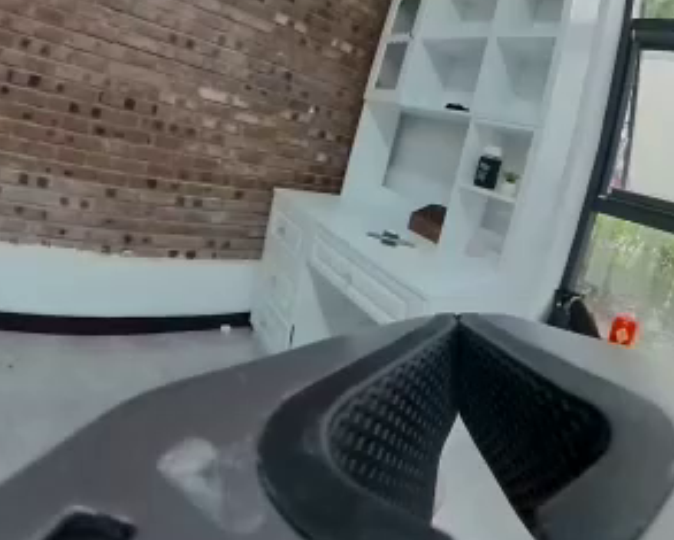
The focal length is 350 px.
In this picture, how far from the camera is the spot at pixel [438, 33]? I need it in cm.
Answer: 115.4 cm
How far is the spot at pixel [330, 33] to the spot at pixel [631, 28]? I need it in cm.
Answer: 144.9 cm
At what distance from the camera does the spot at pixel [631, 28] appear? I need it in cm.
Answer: 87.9 cm
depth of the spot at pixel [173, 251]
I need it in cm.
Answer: 159.8 cm
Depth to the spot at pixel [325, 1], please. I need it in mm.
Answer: 1323 mm
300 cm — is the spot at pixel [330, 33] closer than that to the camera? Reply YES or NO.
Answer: YES
